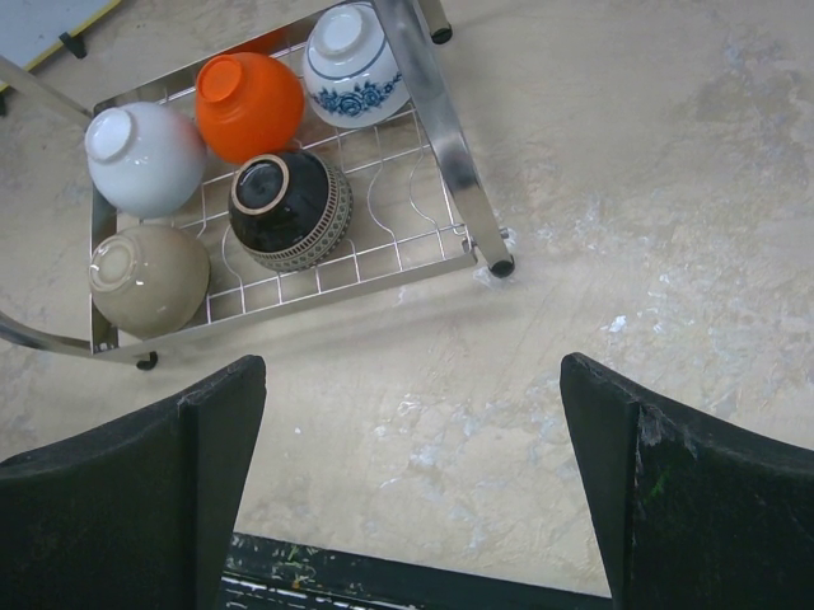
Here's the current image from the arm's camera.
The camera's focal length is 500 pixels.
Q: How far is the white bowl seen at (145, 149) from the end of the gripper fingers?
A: 0.43 meters
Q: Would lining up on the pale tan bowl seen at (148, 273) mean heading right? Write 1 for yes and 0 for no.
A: 0
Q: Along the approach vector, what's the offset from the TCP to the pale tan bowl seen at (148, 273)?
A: 0.21 meters
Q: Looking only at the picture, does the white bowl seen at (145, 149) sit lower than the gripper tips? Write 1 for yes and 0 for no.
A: 0
